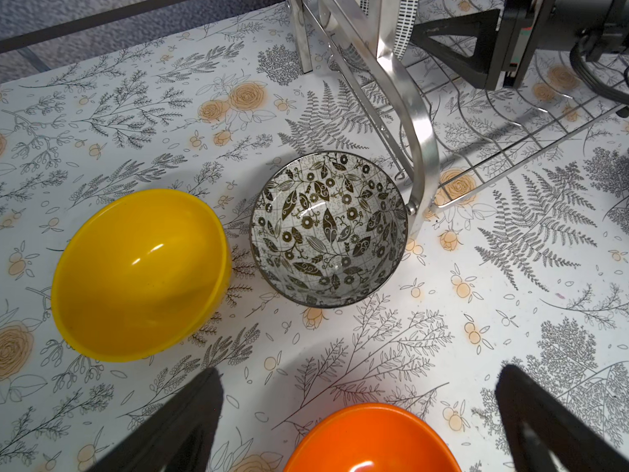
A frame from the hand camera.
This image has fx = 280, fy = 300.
Which is closer to the gripper's fingertips, the yellow bowl at pixel 143,271 or the orange bowl at pixel 370,437?

The orange bowl.

Which of these two is farther away from the gripper's fingertips: the dark floral bowl at pixel 328,218 or the dish rack at pixel 521,127?

The dish rack.

